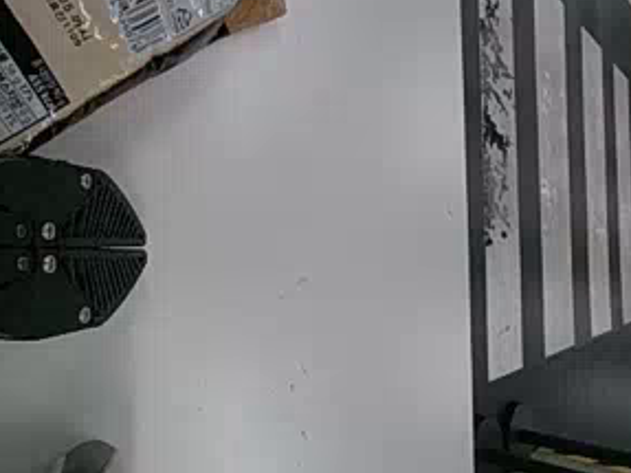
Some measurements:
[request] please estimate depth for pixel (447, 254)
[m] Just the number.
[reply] 0.410
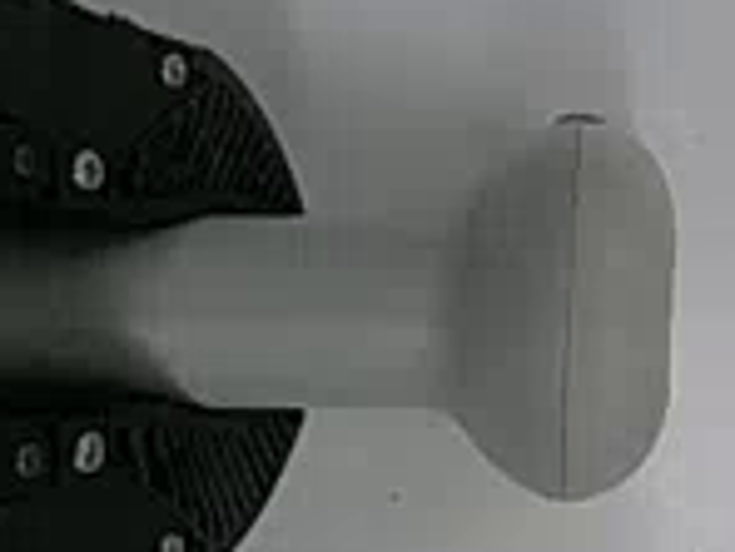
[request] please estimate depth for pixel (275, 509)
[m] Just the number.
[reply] 0.230
